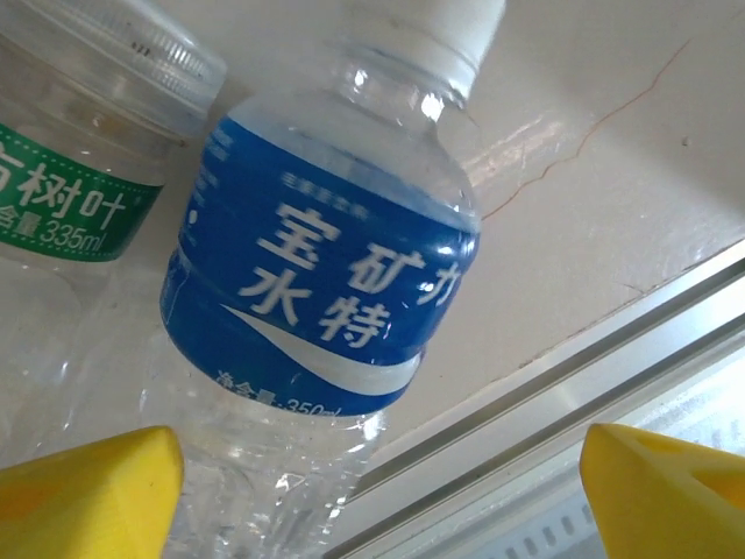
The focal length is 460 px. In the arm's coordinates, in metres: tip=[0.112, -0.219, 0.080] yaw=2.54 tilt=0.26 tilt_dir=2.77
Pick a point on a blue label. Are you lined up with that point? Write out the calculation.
Blue label: at (309, 290)
Where the gripper would land: (372, 426)
Offset right in the image ≈ -0.012 m
Offset up in the image ≈ 0.037 m
Image right, in the arm's axes = (cos(yaw), sin(yaw)) = (cos(2.54), sin(2.54)) = (-0.824, 0.566)
Image up, in the arm's axes = (-sin(yaw), cos(yaw)) = (-0.566, -0.824)
Move = offset right · image right + offset up · image up = -0.012 · (-0.824, 0.566) + 0.037 · (-0.566, -0.824) = (-0.011, -0.037) m
Goal = tip + move = (0.112, -0.219) + (-0.011, -0.037) = (0.101, -0.256) m
Length of the move = √((-0.011)² + (-0.037)²) = 0.039 m
Lined up (within 0.02 m)? 0.039 ≥ 0.02, so no
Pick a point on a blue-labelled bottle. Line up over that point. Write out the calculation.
Blue-labelled bottle: at (321, 259)
Where the gripper would land: (372, 426)
Offset right in the image ≈ -0.009 m
Offset up in the image ≈ 0.042 m
Image right, in the arm's axes = (cos(yaw), sin(yaw)) = (cos(2.54), sin(2.54)) = (-0.824, 0.566)
Image up, in the arm's axes = (-sin(yaw), cos(yaw)) = (-0.566, -0.824)
Move = offset right · image right + offset up · image up = -0.009 · (-0.824, 0.566) + 0.042 · (-0.566, -0.824) = (-0.016, -0.040) m
Goal = tip + move = (0.112, -0.219) + (-0.016, -0.040) = (0.096, -0.259) m
Length of the move = √((-0.016)² + (-0.040)²) = 0.043 m
Lined up before the move (within 0.02 m)? 0.043 ≥ 0.02, so no
